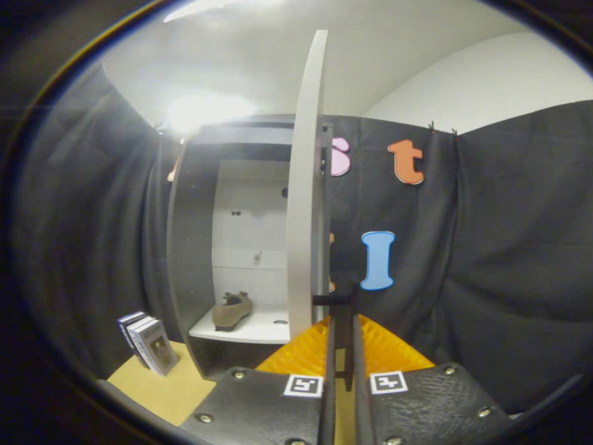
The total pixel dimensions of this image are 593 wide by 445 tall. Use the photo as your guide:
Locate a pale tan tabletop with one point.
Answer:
(160, 388)

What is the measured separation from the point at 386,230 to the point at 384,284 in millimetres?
239

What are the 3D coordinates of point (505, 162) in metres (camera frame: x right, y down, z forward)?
(0.795, -0.302, 0.518)

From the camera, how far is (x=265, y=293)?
73.2 centimetres

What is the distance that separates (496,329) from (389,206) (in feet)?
2.394

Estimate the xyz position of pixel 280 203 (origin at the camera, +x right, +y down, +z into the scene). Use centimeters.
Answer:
(-5.8, -7.7, 77.4)

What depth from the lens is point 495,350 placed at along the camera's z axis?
0.397 metres

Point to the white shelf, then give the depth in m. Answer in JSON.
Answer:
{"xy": [247, 331], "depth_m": 0.473}

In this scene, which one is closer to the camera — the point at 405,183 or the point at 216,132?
the point at 216,132

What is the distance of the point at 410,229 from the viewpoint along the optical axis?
758mm

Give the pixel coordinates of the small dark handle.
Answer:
[331, 299]

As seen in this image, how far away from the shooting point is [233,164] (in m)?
0.767

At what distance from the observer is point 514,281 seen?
1.409 ft

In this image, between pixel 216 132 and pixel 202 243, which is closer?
pixel 216 132

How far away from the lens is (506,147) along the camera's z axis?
1.653 ft

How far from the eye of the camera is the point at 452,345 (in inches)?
23.83

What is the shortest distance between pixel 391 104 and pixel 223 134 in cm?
156.6

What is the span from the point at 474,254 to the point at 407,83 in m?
1.588

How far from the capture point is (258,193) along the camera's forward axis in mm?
770
